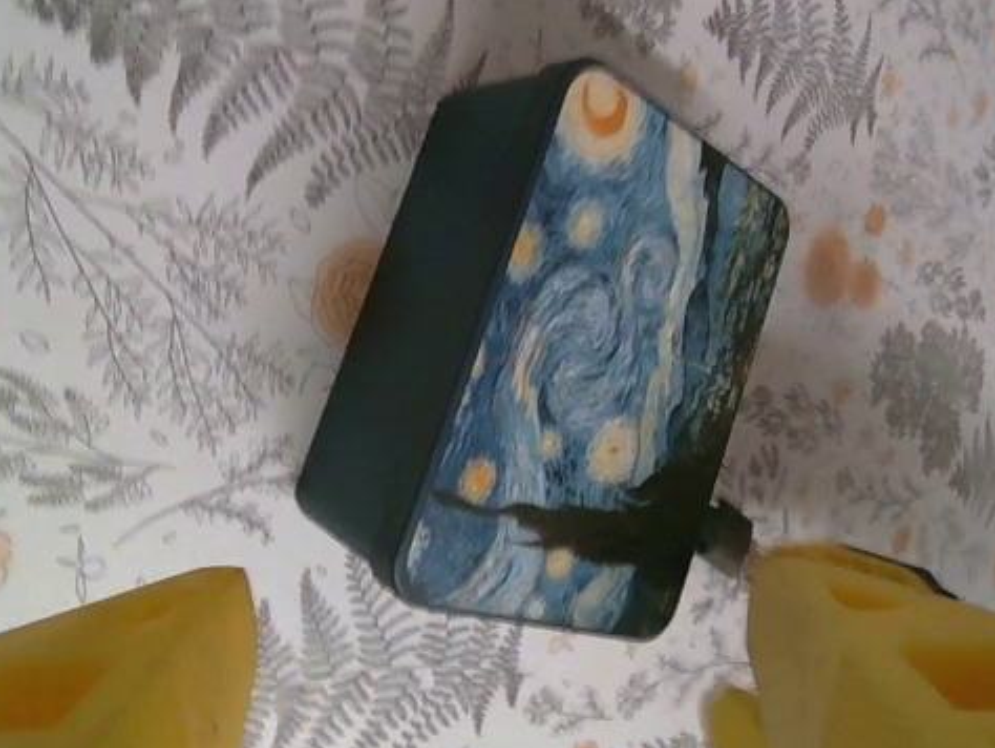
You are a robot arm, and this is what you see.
sideways offset of the dark box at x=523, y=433 from fingertips: right 0.009 metres
the dark box depth along approach from fingertips: 0.138 metres
